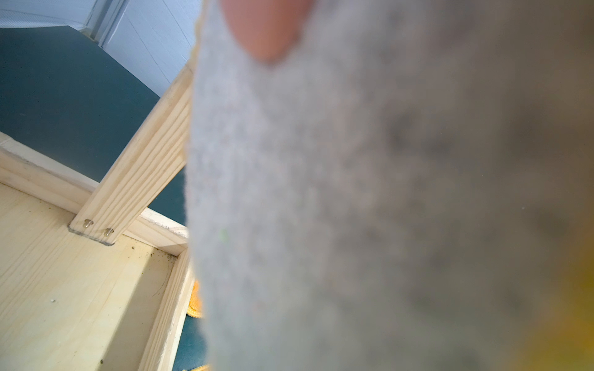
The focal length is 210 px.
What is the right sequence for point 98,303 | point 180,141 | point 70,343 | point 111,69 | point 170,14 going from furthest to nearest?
point 170,14, point 111,69, point 98,303, point 70,343, point 180,141

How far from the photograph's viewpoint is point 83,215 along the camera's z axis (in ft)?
0.68

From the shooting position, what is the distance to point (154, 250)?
0.914 feet

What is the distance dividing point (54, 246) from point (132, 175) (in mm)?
136

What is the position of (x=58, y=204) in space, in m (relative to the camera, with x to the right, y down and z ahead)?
(-0.246, 0.025, 0.218)

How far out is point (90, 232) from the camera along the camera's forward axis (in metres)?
0.22

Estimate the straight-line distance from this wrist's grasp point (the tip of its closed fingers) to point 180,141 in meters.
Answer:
0.14

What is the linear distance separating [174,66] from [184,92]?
466mm

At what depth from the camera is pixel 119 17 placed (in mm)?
445

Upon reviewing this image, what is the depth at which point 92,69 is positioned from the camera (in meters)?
0.39

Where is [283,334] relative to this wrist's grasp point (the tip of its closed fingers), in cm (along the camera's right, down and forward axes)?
(-0.3, -1.3, -4.2)

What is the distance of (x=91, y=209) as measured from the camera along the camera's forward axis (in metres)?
0.20

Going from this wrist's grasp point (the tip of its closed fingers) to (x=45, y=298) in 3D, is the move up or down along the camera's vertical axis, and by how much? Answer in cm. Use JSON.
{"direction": "down", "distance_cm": 5.6}

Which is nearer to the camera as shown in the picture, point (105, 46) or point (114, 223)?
point (114, 223)

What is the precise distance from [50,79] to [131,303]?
338 mm

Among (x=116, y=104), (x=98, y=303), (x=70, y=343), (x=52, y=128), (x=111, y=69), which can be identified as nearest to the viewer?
(x=70, y=343)

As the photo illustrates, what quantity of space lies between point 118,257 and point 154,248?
37 mm

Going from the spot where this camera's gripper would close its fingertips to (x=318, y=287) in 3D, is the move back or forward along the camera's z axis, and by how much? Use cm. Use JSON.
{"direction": "back", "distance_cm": 4.6}

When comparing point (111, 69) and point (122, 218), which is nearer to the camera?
point (122, 218)

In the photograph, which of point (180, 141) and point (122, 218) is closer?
point (180, 141)

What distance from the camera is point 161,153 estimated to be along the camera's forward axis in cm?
17.5

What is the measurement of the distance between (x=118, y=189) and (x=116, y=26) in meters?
0.47

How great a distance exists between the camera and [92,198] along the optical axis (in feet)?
0.65

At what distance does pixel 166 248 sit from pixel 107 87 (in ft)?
1.08

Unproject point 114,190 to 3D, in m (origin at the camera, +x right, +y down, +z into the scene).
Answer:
(-0.166, 0.011, 0.192)

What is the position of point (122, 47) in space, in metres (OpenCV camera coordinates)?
(-0.387, -0.278, 0.471)

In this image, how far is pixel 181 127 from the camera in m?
0.16
